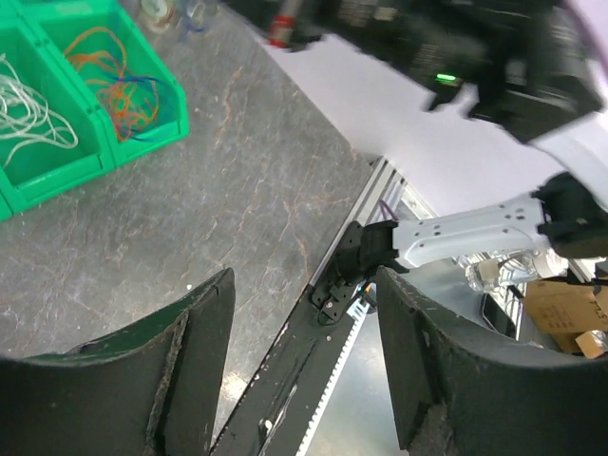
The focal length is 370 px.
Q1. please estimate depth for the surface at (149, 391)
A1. 69 mm

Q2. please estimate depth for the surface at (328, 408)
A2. 577 mm

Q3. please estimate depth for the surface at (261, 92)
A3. 698 mm

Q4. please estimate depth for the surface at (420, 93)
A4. 713 mm

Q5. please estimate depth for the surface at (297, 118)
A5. 736 mm

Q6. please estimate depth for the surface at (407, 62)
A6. 242 mm

